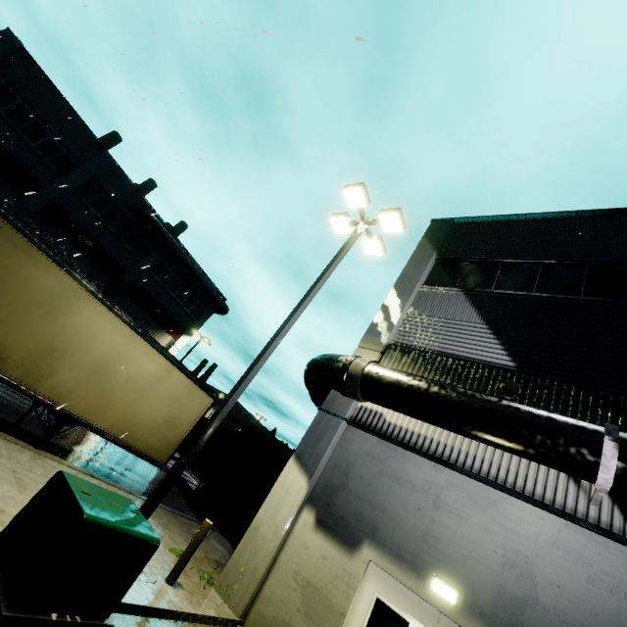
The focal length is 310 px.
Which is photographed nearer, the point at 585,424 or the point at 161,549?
the point at 585,424

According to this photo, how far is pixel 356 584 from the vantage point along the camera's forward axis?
6551 millimetres

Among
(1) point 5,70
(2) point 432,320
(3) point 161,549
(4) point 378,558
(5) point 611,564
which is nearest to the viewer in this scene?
(5) point 611,564

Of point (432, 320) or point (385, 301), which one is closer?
point (432, 320)

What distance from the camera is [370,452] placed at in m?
8.33

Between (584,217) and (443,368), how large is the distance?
778 centimetres

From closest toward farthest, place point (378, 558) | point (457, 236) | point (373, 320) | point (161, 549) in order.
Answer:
point (378, 558) → point (161, 549) → point (373, 320) → point (457, 236)

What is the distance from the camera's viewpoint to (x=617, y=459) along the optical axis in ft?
16.7

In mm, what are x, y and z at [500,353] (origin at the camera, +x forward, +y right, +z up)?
(8781, 5228, -1111)

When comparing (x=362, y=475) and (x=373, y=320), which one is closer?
(x=362, y=475)

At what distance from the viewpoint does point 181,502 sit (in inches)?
567

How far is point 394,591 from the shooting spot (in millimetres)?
6297

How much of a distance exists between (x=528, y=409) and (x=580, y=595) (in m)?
3.00

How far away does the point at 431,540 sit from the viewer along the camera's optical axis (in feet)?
21.5

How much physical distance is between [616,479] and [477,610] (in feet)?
10.9

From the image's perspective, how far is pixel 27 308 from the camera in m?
7.27

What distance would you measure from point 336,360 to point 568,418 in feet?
17.0

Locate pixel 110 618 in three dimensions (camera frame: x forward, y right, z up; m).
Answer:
(4.26, -2.76, -4.15)

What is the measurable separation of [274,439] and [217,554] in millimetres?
66763

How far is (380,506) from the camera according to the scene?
24.1 ft

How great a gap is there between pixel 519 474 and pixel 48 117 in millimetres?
33415

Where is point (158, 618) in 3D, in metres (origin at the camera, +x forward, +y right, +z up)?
(5.27, -2.61, -5.13)

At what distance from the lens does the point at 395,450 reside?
811 centimetres
